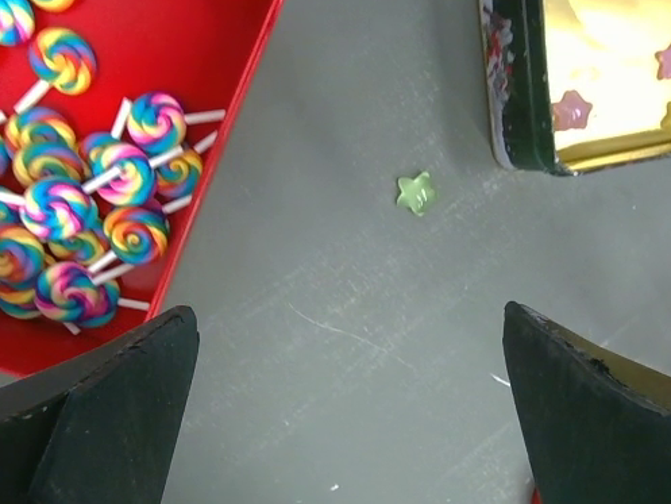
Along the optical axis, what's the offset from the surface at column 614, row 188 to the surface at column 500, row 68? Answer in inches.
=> -1.7
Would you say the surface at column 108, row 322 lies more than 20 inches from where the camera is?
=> Nope
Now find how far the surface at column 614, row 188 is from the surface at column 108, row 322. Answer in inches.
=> 10.8
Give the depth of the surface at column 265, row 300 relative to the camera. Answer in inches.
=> 10.5
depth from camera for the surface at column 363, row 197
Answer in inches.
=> 10.4
